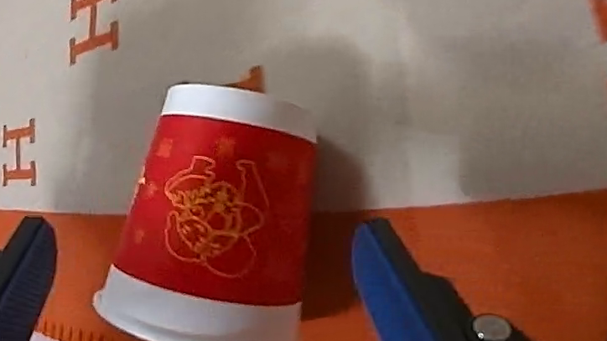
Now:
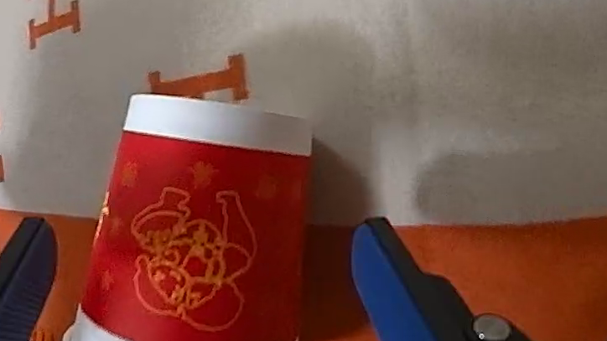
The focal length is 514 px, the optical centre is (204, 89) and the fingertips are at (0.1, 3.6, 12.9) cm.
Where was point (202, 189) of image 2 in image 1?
[225, 158]
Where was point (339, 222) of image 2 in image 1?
[339, 208]
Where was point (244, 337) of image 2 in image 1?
[255, 286]
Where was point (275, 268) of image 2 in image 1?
[283, 231]
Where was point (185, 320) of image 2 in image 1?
[206, 267]
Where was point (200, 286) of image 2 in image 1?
[220, 238]
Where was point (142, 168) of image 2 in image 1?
[175, 142]
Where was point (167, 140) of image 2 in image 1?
[198, 118]
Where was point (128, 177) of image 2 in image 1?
[164, 149]
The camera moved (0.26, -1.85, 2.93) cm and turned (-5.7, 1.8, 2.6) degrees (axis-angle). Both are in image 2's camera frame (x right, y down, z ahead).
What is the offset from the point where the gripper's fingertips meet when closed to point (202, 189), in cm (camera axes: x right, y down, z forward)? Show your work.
Same point in image 1: (225, 158)
Lens distortion: small
Corrected for the turn = (225, 158) rotated by (5.7, -1.8, -2.6) degrees = (211, 106)
Disparity in y = 106 - 189 = -83 px
Pixels from centre = 106 - 89 = 17 px
Depth = (focal length * move down - pixels from centre * move ahead) / disparity = (514 * (-1.85) - 17 * 2.93) / (-83) = (-950.9 - 49.81) / (-83) = -1000.71 / (-83) = 12.1 cm
Right of the camera = (x - centre x) * depth / focal length = (202 - 204) * 12.1 / 514 = 0.0 cm
Down from the camera = (y - centre y) * depth / focal length = (189 - 89) * 12.1 / 514 = 2.4 cm
Offset = (right, down, depth) - fingertips = (0.0, 2.4, 12.1) - (0.1, 3.6, 12.9) = (-0.1, -1.2, -0.8) cm
If I closed now, would that point be between the fingertips? maybe
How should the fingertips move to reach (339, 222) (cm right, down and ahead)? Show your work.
Same point in image 1: (339, 208)
Lens distortion: small
Corrected for the turn = (339, 208) rotated by (5.7, -1.8, -2.6) degrees = (324, 149)
Disparity in y = 149 - 222 = -73 px
Pixels from centre = 149 - 89 = 60 px
Depth = (focal length * move down - pixels from centre * move ahead) / disparity = (514 * (-1.85) - 60 * 2.93) / (-73) = (-950.9 - 175.8) / (-73) = -1126.7 / (-73) = 15.4 cm
Right of the camera ~ 4.2 cm
Down from the camera ~ 4.2 cm
Offset = (right, down, depth) - fingertips = (4.2, 4.2, 15.4) - (0.1, 3.6, 12.9) = (4.1, 0.6, 2.5) cm
If I closed now, would that point be between the fingertips? no
